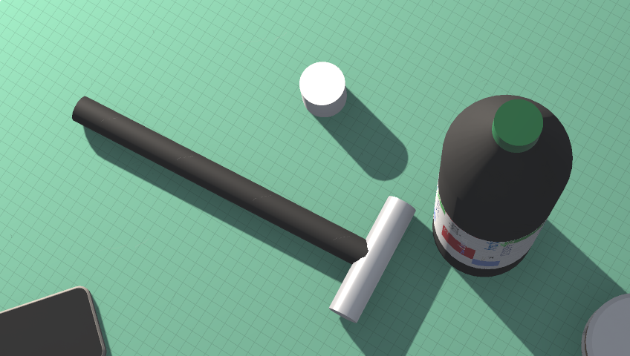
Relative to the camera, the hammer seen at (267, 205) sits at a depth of 39.9 in.
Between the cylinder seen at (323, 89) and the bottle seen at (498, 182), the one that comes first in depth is the bottle.
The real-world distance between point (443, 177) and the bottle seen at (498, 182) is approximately 2.2 in.
